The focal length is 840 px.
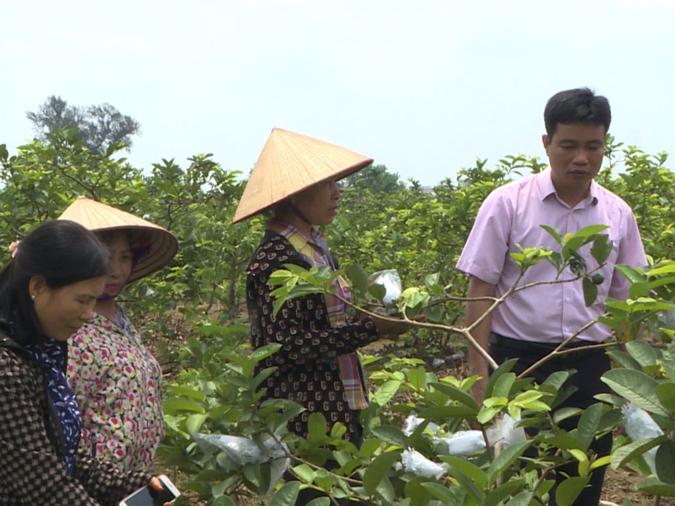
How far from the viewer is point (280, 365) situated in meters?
2.13

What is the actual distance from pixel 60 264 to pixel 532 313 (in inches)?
49.2

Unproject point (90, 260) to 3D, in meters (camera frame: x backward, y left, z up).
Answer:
(-1.61, 0.47, -0.01)

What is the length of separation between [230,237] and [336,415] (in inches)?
76.6

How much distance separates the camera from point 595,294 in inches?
66.9

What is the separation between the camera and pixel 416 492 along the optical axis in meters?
1.44

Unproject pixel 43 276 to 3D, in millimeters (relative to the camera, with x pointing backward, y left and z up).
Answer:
(-1575, 549, -44)

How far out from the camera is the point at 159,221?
4140mm

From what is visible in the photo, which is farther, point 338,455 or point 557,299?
point 557,299

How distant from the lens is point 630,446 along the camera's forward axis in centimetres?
115

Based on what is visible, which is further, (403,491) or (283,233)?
(283,233)

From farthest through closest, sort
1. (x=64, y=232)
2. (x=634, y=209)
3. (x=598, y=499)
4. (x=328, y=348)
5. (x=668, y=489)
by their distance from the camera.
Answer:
(x=634, y=209), (x=598, y=499), (x=328, y=348), (x=64, y=232), (x=668, y=489)

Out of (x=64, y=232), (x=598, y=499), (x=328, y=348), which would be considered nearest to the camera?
(x=64, y=232)

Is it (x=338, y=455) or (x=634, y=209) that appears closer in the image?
(x=338, y=455)

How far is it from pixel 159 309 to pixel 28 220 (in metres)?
0.87

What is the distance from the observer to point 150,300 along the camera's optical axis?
12.7ft

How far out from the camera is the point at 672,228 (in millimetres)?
3691

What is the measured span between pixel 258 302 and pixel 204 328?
24cm

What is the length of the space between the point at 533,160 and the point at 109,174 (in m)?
2.26

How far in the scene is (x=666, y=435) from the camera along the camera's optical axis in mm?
1174

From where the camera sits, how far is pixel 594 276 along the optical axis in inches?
66.4

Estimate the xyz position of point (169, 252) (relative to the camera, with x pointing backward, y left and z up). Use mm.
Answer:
(-2427, 483, 2)

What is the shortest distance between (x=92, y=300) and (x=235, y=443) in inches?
15.5
